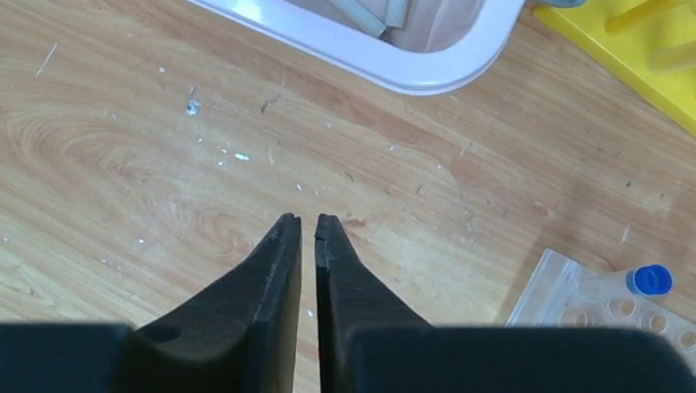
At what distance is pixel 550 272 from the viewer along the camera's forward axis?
1.040ft

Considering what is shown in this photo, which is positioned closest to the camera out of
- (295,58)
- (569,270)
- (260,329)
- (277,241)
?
(260,329)

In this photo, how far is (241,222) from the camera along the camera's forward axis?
341 millimetres

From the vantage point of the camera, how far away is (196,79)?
335 millimetres

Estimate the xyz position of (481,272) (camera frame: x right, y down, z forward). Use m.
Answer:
(0.078, 0.044, 0.342)

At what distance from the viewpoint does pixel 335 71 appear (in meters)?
0.334

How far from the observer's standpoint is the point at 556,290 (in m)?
0.312

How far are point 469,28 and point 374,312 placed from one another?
131mm

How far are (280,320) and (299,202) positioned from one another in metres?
0.230

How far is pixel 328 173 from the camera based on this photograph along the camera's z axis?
0.338 m

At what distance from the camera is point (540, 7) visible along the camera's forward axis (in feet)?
1.059

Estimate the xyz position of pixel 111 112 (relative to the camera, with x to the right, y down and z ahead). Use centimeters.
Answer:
(-14.1, -5.0, 33.7)

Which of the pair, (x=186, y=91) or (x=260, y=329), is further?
(x=186, y=91)

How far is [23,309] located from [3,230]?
0.049 m

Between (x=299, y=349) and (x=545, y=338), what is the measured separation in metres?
0.324

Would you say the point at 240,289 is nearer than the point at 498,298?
Yes

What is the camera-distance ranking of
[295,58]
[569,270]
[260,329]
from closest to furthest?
[260,329] → [569,270] → [295,58]

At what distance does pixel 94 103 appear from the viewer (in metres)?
0.337

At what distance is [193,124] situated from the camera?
1.106ft

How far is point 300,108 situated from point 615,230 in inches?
7.72

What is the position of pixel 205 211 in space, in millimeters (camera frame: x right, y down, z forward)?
(-85, 9, 341)

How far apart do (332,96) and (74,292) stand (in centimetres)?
19.5

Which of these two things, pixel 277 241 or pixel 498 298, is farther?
pixel 498 298
